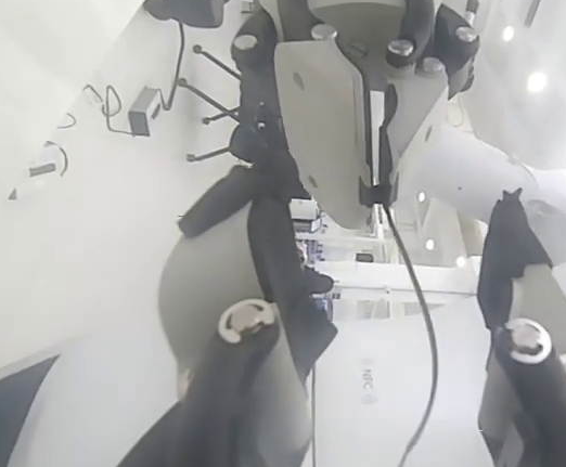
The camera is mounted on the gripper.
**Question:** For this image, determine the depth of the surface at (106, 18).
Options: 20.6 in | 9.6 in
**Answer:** 20.6 in

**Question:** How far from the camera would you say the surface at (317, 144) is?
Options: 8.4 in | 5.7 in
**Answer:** 5.7 in

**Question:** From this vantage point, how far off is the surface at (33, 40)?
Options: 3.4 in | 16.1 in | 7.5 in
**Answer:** 16.1 in

